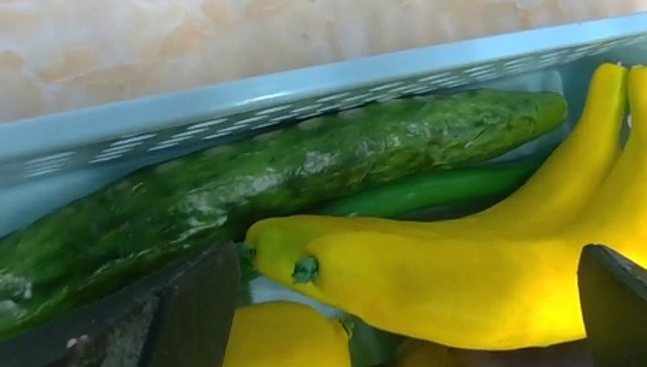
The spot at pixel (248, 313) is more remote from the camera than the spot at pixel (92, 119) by 5.1 centimeters.
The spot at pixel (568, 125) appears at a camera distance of 24.3 centimeters.
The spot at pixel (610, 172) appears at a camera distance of 20.8 centimeters.
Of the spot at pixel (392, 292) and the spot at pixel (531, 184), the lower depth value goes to the spot at pixel (392, 292).
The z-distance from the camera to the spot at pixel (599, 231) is 18.3 centimeters.
